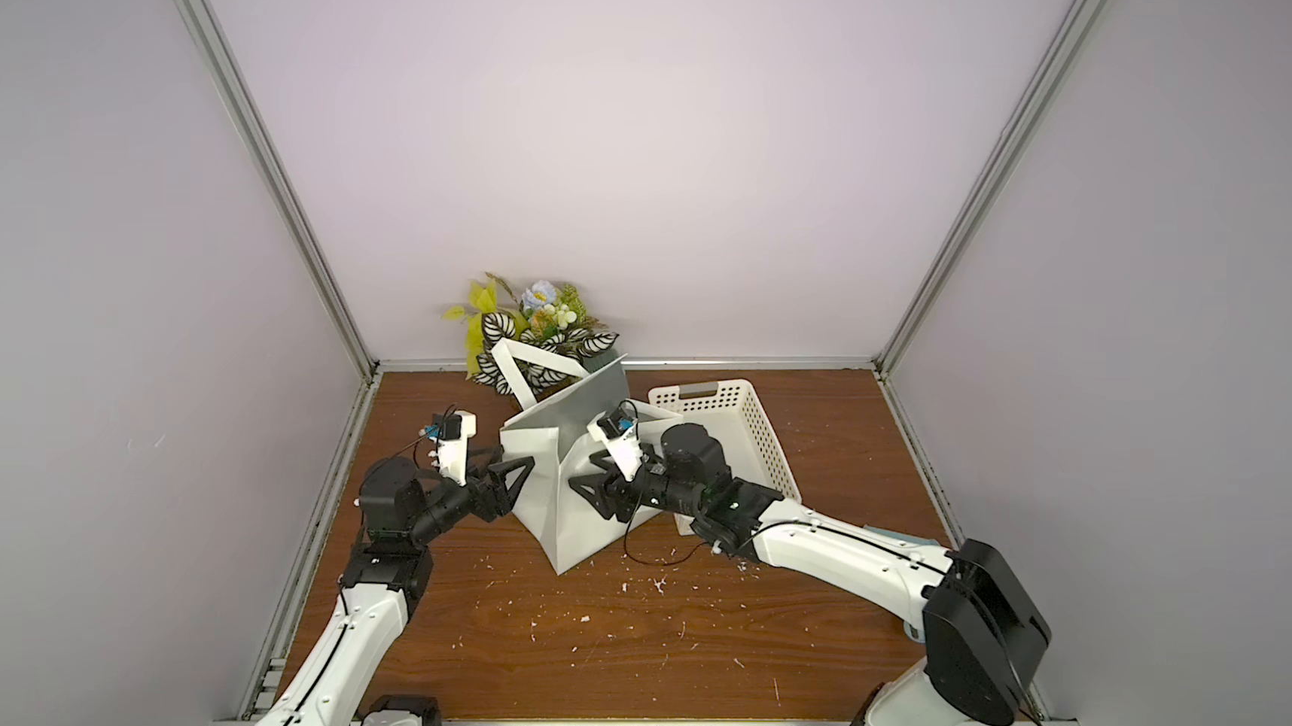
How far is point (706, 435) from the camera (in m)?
0.631
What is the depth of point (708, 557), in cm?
94.4
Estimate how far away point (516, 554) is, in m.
0.938
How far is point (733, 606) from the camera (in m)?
0.885
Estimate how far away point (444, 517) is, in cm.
67.9
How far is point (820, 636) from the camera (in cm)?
85.2
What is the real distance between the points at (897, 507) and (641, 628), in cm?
54.5
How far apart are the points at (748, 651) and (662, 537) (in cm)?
22.6
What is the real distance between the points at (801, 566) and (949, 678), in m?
0.150
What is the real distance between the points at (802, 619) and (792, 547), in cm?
39.9
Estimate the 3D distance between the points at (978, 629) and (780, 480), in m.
0.551
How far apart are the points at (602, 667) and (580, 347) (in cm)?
51.9
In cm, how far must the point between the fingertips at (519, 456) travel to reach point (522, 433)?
4.0
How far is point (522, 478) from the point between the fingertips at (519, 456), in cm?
4.9
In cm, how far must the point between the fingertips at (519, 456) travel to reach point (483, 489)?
10.2
